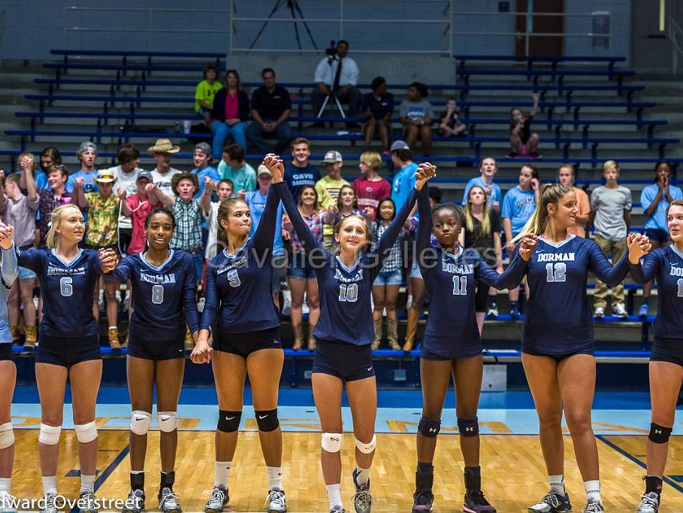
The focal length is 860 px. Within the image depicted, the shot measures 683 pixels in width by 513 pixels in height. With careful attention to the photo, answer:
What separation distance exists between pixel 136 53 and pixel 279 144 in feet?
13.7

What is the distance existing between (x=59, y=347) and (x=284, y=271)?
4597 millimetres

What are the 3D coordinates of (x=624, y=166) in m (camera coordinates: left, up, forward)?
(-4.52, 1.44, 13.66)

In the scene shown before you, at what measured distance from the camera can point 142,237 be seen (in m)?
9.19

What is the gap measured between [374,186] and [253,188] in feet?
4.62

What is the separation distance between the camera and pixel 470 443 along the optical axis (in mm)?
5221

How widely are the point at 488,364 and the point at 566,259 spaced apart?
4475mm

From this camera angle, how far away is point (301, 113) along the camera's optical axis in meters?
14.0

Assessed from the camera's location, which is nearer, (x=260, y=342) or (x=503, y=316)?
(x=260, y=342)

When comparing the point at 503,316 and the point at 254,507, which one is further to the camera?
the point at 503,316

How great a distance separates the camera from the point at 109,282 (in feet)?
30.3

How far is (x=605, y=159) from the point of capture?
13.4m

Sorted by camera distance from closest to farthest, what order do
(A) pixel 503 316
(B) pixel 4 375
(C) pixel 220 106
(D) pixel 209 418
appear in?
1. (B) pixel 4 375
2. (D) pixel 209 418
3. (A) pixel 503 316
4. (C) pixel 220 106

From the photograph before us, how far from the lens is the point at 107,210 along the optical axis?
9095 millimetres

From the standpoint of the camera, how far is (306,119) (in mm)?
13477

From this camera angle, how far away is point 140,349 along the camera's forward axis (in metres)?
5.25

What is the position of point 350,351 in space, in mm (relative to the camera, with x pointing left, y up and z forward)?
(-54, -567, 5109)

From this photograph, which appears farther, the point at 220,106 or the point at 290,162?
the point at 220,106

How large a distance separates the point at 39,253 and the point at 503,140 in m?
9.47

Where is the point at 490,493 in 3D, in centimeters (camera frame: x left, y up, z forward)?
(-99, -157, 569)

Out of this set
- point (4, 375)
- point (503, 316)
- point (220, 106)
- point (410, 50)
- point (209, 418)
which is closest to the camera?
point (4, 375)

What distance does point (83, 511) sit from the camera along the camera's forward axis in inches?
201

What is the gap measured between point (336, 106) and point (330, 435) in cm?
1003
